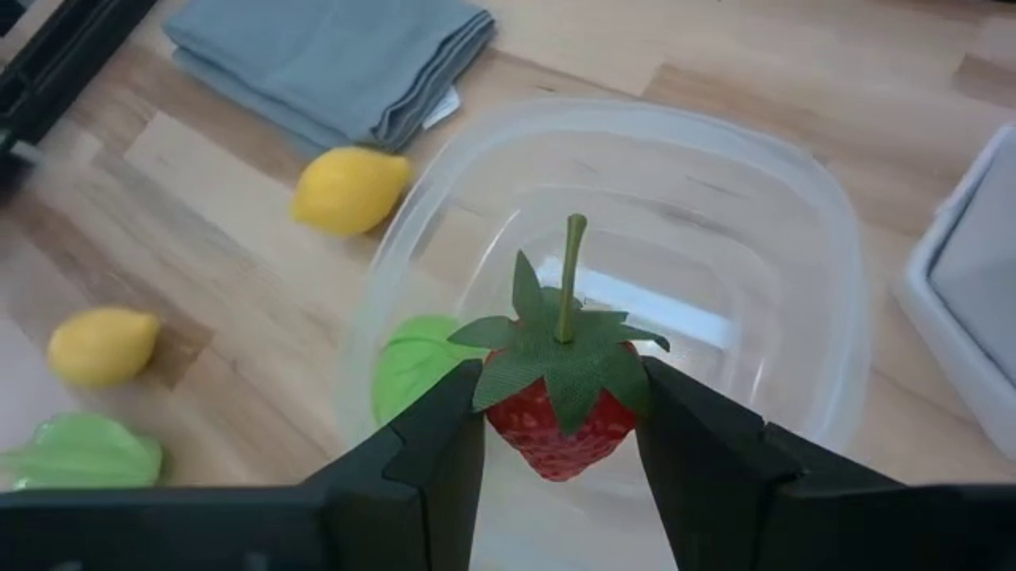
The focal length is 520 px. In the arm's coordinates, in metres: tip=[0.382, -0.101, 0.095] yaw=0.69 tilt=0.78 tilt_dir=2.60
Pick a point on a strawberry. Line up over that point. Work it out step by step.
Strawberry: pixel (559, 398)
Going straight down, the gripper lands at: (559, 375)
Gap right in the image ~ 0.004 m
Gap up in the image ~ -0.008 m
Image right, in the arm's axes = (cos(yaw), sin(yaw)) = (cos(0.69), sin(0.69)) = (0.771, 0.637)
Image up, in the arm's axes = (-sin(yaw), cos(yaw)) = (-0.637, 0.771)
Move = gap right * image right + gap up * image up = 0.004 * (0.771, 0.637) + (-0.008) * (-0.637, 0.771) = (0.008, -0.004) m
Target = tip + move = (0.382, -0.101) + (0.008, -0.004) = (0.390, -0.105) m
Length of the move = sqrt(0.008**2 + (-0.004)**2) = 0.009 m
Lined up before the move (within 0.02 m)? 0.009 < 0.02, so yes
